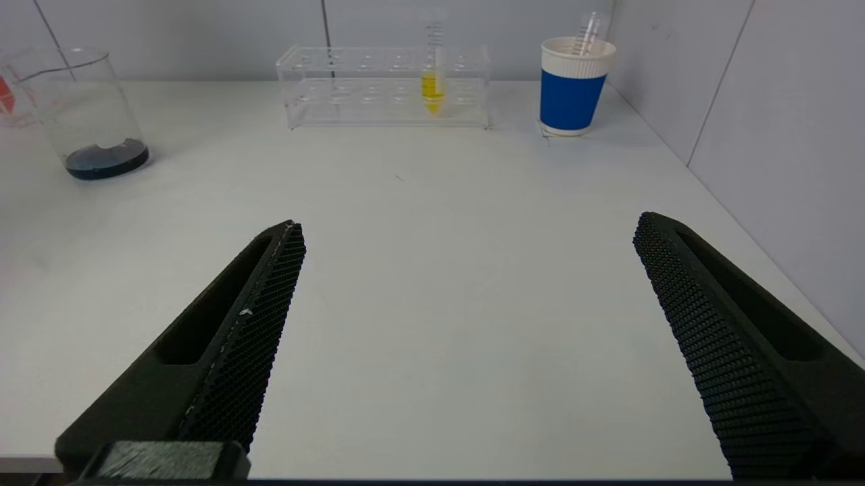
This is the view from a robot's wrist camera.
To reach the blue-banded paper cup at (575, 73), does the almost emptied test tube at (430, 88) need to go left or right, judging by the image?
right
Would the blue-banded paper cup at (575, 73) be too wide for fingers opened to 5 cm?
yes
